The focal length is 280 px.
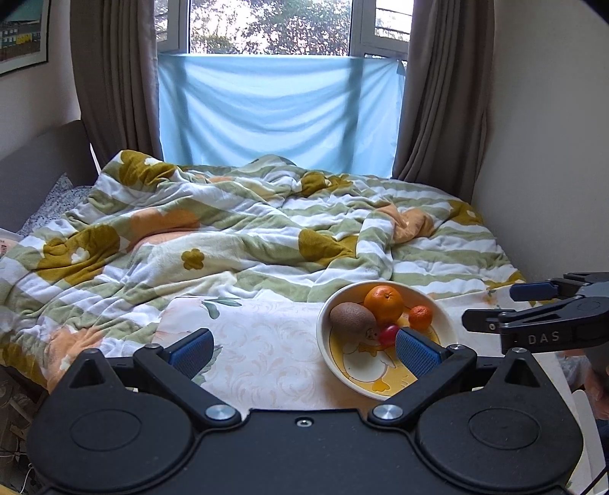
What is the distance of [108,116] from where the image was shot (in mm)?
1032

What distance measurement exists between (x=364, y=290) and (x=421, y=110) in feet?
3.880

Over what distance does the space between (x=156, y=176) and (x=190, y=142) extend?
0.612m

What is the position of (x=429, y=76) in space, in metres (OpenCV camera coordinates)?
(0.580, -0.881, 1.010)

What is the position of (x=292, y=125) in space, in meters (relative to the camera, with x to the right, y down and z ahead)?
(-0.064, -0.728, 1.348)

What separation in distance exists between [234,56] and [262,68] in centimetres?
16.1

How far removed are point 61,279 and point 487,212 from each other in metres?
1.725

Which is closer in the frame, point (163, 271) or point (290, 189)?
point (163, 271)

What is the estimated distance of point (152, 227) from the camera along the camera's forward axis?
797 millimetres

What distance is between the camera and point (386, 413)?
61mm

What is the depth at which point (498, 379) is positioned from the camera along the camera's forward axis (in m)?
0.068

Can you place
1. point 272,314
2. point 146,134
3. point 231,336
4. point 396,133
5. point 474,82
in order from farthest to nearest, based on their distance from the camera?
point 396,133
point 146,134
point 474,82
point 272,314
point 231,336

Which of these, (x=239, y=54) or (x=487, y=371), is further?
(x=239, y=54)

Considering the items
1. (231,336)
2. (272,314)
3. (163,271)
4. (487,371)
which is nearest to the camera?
(487,371)

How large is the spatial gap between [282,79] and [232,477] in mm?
1501

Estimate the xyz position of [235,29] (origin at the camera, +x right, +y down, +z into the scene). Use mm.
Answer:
(-347, -1177, 1014)

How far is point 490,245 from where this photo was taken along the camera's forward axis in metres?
0.860

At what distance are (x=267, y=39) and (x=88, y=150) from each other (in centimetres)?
110.3

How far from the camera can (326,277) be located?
67.9 centimetres

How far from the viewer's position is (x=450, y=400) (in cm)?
6.1

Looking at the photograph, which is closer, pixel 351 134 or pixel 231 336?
pixel 231 336

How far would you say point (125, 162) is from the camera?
34.73 inches

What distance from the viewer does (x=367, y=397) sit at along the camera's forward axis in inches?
12.07
